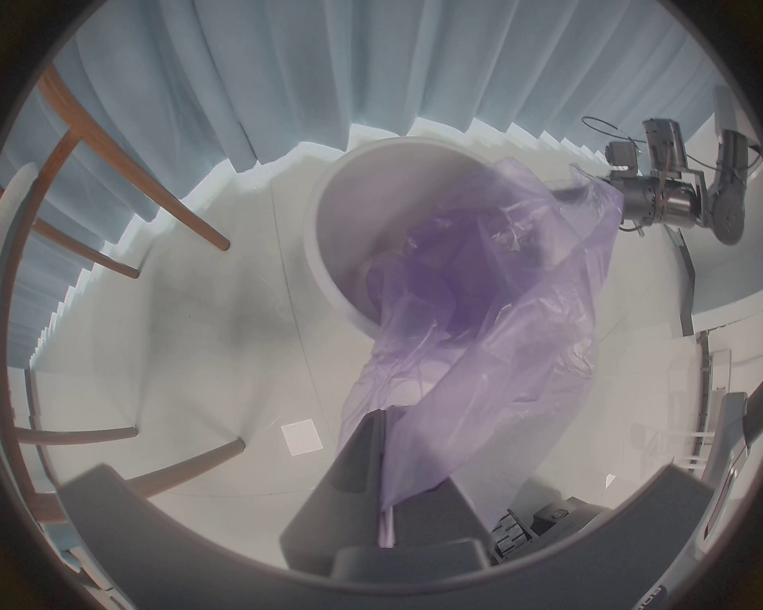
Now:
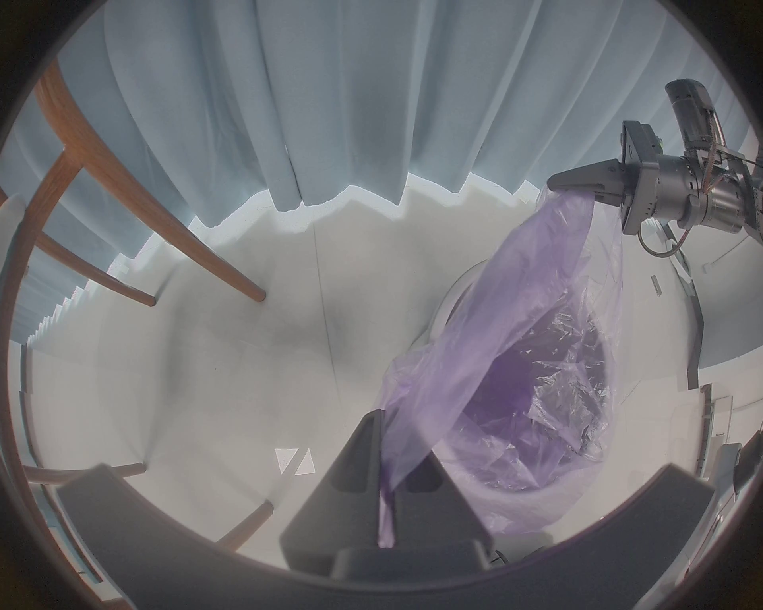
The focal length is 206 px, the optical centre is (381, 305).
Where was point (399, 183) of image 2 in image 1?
[342, 133]
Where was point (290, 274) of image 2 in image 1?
[251, 225]
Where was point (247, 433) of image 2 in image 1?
[219, 372]
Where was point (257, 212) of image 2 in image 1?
[222, 182]
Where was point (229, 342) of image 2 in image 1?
[201, 292]
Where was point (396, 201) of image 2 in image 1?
[344, 150]
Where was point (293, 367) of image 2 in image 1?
[255, 303]
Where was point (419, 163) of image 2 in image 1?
[364, 114]
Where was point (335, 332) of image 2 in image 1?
[292, 266]
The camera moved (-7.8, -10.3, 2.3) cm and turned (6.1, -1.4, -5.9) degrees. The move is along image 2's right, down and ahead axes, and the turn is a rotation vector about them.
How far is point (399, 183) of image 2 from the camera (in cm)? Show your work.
In image 1: (342, 133)
Lens distortion: too large to triangulate
Depth ≈ 40.6 cm
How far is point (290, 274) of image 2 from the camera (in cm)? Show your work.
In image 1: (251, 225)
Lens distortion: too large to triangulate
Depth ≈ 40.9 cm
